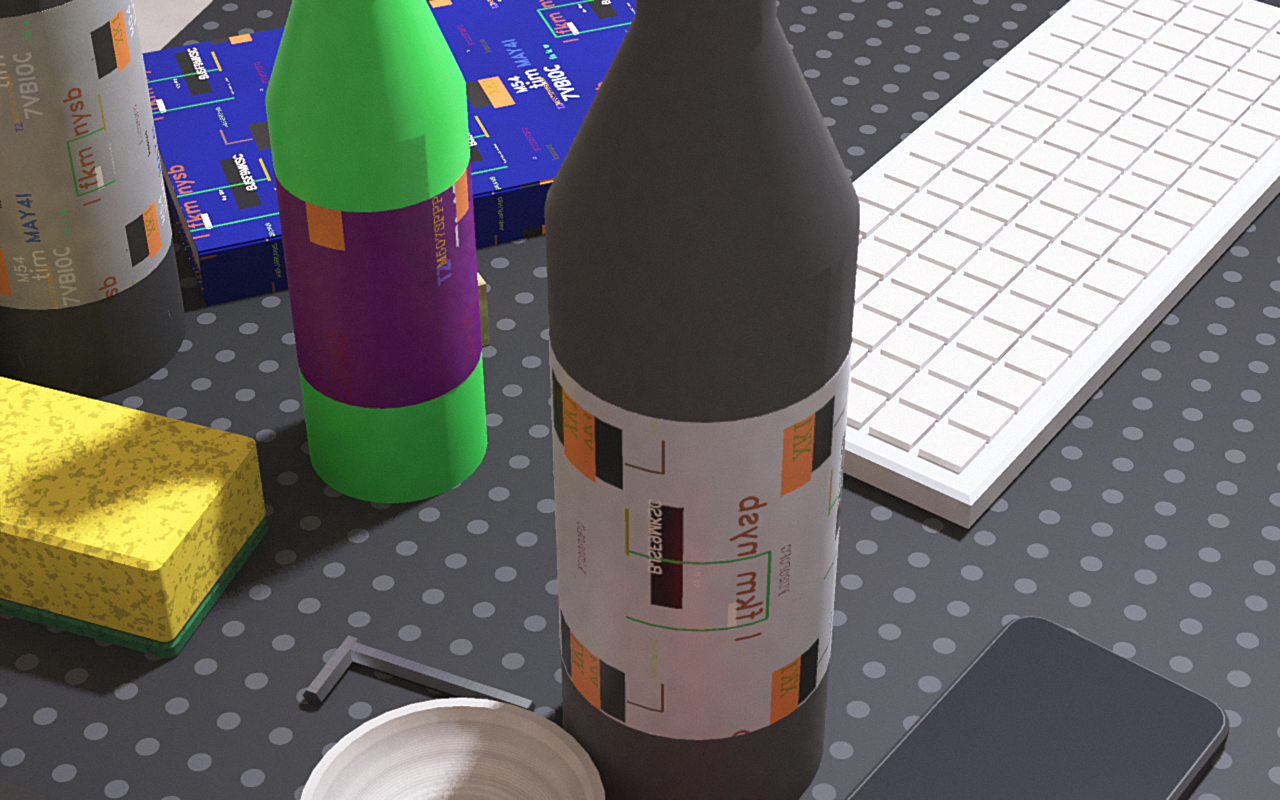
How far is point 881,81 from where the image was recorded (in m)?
0.943

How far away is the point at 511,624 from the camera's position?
2.271 feet

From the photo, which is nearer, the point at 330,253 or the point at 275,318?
the point at 330,253

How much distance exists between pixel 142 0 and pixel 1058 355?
1810 mm

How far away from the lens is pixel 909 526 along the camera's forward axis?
2.384 feet

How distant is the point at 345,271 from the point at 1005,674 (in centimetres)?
23.1

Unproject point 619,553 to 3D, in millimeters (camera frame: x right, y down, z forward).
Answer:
(-5, 39, 567)

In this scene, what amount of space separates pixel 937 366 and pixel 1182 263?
116mm

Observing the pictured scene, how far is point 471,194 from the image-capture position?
69.4 cm

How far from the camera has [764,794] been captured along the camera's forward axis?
62.3 centimetres

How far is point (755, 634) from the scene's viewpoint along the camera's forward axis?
22.84 inches

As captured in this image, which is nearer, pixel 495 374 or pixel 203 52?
pixel 495 374

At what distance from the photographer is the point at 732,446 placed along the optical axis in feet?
1.763

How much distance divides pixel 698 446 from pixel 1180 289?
336 millimetres

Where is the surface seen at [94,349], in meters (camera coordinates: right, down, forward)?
(-0.187, -0.017, 0.768)

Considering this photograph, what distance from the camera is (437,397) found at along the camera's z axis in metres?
0.715

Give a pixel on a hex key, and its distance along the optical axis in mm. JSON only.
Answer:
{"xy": [403, 672], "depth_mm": 670}

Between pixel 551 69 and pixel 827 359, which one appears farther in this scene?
pixel 551 69
